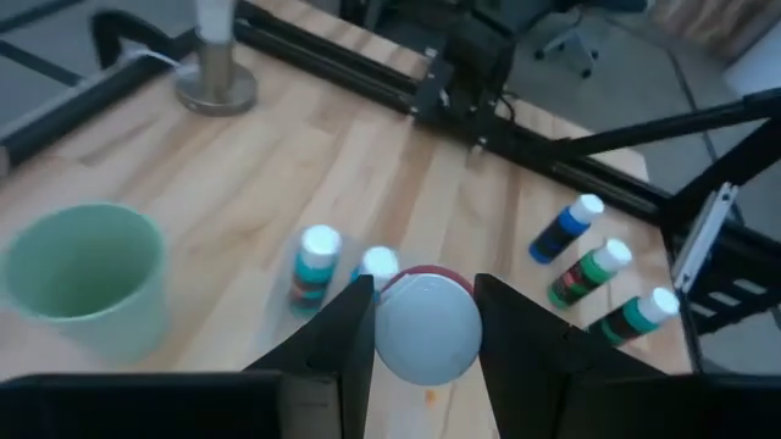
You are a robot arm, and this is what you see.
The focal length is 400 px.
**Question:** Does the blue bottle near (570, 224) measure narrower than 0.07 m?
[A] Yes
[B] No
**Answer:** [A]

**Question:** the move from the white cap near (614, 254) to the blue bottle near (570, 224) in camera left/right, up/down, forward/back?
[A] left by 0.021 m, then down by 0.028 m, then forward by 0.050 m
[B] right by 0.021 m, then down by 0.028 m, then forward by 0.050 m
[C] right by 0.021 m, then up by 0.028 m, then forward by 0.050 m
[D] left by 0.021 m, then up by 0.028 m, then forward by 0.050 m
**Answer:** [D]

